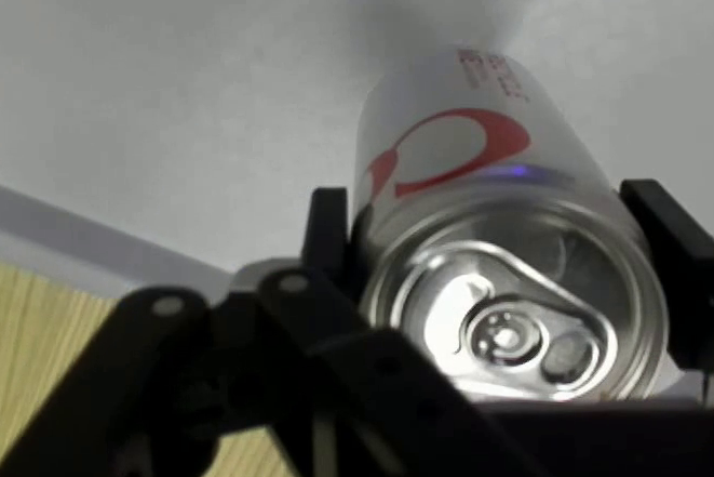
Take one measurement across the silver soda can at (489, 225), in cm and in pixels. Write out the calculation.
Actual size: about 4.8 cm
Opposite edges: (357, 230), (633, 221)
Size in the image = sqrt((633 - 357)^2 + (230 - 221)^2) = 276 px
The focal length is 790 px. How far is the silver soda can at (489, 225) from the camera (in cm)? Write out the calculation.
Depth = focal length * actual size / size in the image = 790 * 4.8 / 276 = 13.7 cm
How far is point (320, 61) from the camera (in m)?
0.28
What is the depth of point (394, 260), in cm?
13.6
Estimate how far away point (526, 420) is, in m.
0.09
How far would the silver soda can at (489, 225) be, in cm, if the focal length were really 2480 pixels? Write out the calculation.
Depth = focal length * actual size / size in the image = 2480 * 4.8 / 276 = 43.1 cm
